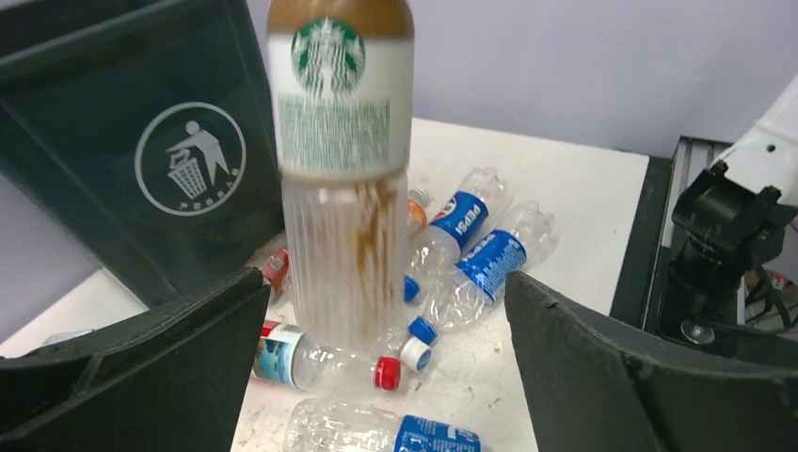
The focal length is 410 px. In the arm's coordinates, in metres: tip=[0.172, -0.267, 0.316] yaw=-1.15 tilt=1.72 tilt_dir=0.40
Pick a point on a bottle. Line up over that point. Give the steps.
Bottle: pixel (333, 426)
Where the gripper would land: below the image
Gap right in the image ≈ -0.082 m
Gap up in the image ≈ 0.051 m
Image right, in the arm's axes = (cos(yaw), sin(yaw)) = (cos(-1.15), sin(-1.15)) = (0.408, -0.913)
Image up, in the arm's axes = (-sin(yaw), cos(yaw)) = (0.913, 0.408)
Move = gap right * image right + gap up * image up = -0.082 * (0.408, -0.913) + 0.051 * (0.913, 0.408) = (0.013, 0.096) m
Target = tip + move = (0.172, -0.267) + (0.013, 0.096) = (0.185, -0.171) m
Length of the move = sqrt(0.013^2 + 0.096^2) = 0.097 m
Lined up to begin with (within 0.02 m)? 0.097 >= 0.02, so no
